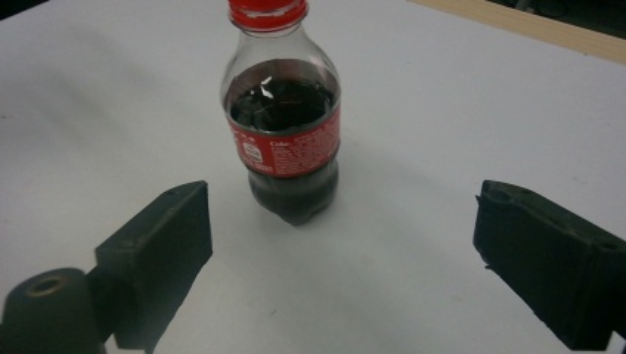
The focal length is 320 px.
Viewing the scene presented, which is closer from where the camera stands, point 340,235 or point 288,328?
point 288,328

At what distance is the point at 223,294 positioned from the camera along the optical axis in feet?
0.682

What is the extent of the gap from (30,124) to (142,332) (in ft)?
1.189

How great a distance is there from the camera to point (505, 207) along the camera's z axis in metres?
0.080

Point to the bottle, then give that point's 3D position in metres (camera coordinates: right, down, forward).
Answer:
[284,126], at (-0.014, -0.026, 0.163)

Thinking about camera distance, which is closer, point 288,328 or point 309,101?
point 309,101

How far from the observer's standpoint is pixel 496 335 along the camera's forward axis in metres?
0.185

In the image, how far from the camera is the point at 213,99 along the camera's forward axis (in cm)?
31.9

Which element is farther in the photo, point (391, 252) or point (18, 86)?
point (18, 86)

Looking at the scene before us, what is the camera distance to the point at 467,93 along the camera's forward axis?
303 mm

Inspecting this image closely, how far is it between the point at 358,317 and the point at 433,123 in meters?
0.179

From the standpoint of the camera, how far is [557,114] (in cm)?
28.1

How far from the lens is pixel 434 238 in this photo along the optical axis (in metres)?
0.221

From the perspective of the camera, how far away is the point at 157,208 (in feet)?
0.249

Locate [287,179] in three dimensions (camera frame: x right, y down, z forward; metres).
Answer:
(-0.015, 0.002, 0.189)

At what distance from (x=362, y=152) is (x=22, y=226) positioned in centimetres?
27.4

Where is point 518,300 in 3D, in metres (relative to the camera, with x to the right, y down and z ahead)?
(0.126, 0.076, 0.195)
